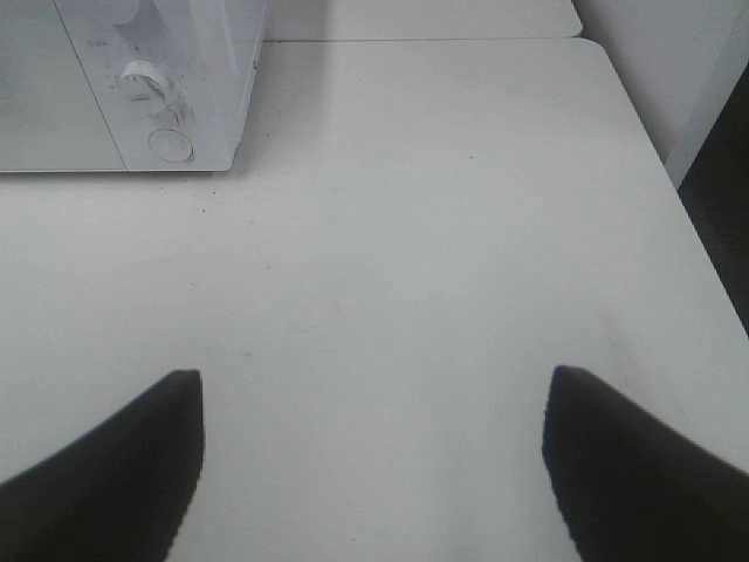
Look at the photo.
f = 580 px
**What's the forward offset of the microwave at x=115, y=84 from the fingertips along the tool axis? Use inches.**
14.9 inches.

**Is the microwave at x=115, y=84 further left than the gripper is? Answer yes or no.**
Yes.

